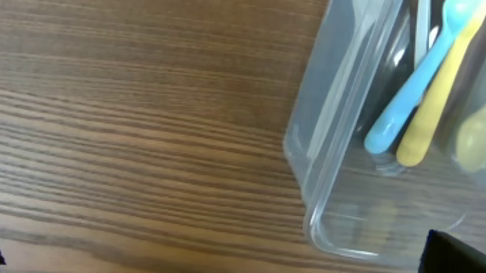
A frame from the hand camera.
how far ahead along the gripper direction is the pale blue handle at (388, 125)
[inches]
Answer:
8.7
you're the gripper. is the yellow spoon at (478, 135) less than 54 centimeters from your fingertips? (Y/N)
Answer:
Y
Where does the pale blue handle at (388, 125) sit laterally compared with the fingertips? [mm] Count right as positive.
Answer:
+134
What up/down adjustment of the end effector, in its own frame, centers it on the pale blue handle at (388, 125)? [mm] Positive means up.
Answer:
-94
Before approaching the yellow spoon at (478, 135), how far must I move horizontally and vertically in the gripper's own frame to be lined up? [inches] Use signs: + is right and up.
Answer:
+8.4, -4.3
